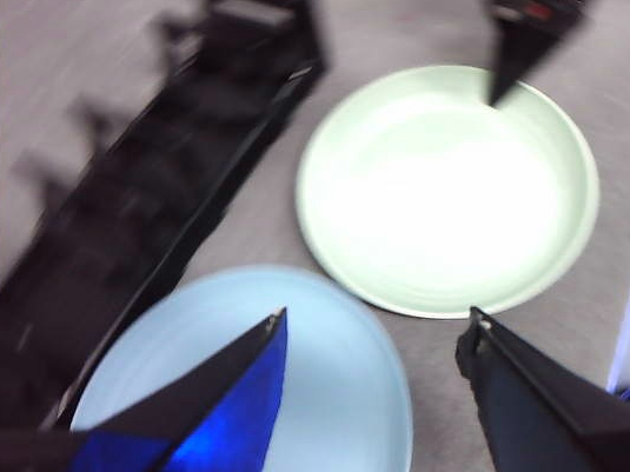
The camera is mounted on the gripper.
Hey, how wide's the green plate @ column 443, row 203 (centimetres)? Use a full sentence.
The true width of the green plate @ column 443, row 203 is 21.5 centimeters.
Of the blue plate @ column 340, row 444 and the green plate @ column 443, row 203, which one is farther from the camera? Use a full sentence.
Between the green plate @ column 443, row 203 and the blue plate @ column 340, row 444, the object deeper in the scene is the green plate.
